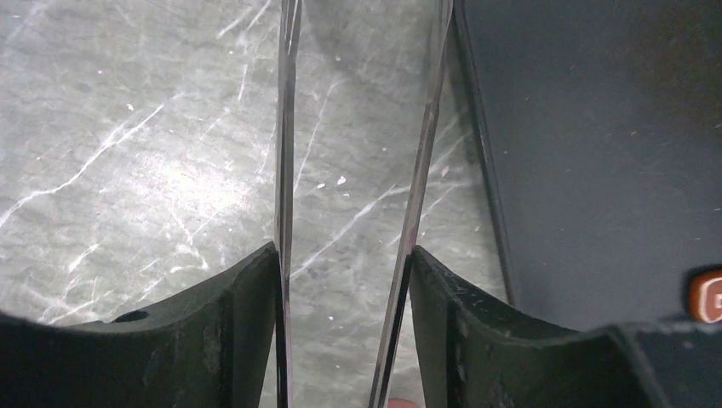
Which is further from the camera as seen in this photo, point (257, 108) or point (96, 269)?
point (96, 269)

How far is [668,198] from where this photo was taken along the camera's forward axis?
0.265m

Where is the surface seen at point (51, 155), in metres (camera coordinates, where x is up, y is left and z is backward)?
(0.029, 0.176, -0.207)

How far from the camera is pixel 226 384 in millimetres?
87

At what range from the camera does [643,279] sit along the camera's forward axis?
0.287 m

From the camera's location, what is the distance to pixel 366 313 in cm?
26.6

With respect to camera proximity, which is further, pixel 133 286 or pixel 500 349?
pixel 133 286

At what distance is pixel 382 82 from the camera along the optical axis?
216mm

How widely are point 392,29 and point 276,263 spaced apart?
149 mm

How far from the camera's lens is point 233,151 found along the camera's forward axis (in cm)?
21.8

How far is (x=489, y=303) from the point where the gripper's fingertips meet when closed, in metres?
0.073

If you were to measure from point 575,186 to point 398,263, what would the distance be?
0.440 feet

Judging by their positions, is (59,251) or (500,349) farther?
(59,251)

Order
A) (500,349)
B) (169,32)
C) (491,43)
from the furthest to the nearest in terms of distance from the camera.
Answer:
1. (491,43)
2. (169,32)
3. (500,349)

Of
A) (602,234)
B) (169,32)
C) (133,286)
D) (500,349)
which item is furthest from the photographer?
(602,234)

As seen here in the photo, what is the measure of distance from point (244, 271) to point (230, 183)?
130mm

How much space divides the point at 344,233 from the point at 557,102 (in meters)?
0.160

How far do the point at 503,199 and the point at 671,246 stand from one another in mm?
150

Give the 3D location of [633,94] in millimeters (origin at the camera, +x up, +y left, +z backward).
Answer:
(72, -177, -236)

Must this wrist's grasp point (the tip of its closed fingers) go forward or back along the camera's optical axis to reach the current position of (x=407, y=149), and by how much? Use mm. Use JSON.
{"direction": "forward", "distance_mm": 81}

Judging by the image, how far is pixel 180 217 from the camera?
0.228 m

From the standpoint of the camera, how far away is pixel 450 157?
23.5 centimetres

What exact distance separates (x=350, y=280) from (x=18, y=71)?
22.2cm

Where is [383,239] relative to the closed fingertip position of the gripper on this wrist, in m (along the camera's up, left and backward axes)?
(-0.005, -0.022, -0.100)

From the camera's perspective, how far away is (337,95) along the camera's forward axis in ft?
0.706

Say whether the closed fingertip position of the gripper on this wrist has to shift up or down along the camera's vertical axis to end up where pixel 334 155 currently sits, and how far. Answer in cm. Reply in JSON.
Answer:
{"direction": "up", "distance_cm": 4.8}

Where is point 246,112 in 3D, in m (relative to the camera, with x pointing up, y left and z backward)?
(0.054, 0.066, -0.212)
